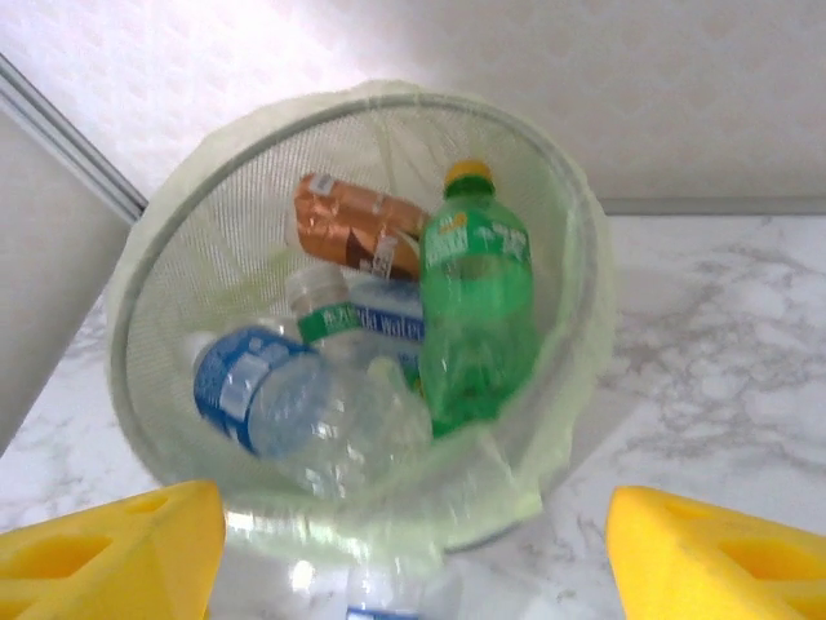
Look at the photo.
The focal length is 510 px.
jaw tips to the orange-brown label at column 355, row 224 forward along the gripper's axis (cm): 25
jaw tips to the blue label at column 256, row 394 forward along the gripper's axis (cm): 14
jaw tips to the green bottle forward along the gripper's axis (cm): 15
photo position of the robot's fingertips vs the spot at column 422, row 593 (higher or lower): higher
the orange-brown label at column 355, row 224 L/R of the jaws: left
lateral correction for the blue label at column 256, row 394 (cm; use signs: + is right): -8
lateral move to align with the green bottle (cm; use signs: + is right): 3
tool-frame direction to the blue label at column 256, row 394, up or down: down
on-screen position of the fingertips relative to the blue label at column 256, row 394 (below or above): below
